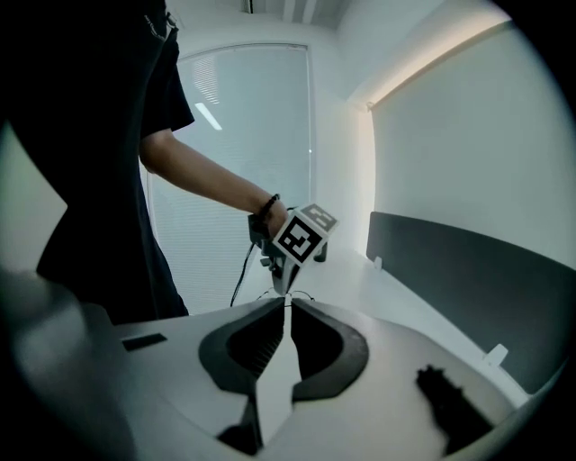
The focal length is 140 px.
Prompt: How much distance separates the camera from the spot at (212, 112)?
[a] 36 cm
[b] 67 cm
Response: b

Prompt: Looking at this photo, what's the depth of the spot at (299, 235)?
[a] 32 cm
[b] 18 cm
[c] 11 cm
[d] 55 cm
Response: b

Prompt: Straight-line distance, the spot at (293, 275) to the spot at (355, 157)?
[a] 44 cm
[b] 83 cm
[c] 296 cm
[d] 157 cm
Response: b

Prompt: Say whether the spot at (293, 275) sits closer to the lens than the spot at (355, 157) does.
[a] No
[b] Yes
Response: b

Prompt: depth of the spot at (219, 160)
[a] 110 cm
[b] 160 cm
[c] 75 cm
[d] 234 cm
Response: c

Prompt: Okay, how far behind the spot at (314, 282) does the spot at (349, 236) sit?
[a] 17 cm
[b] 164 cm
[c] 37 cm
[d] 77 cm
Response: c

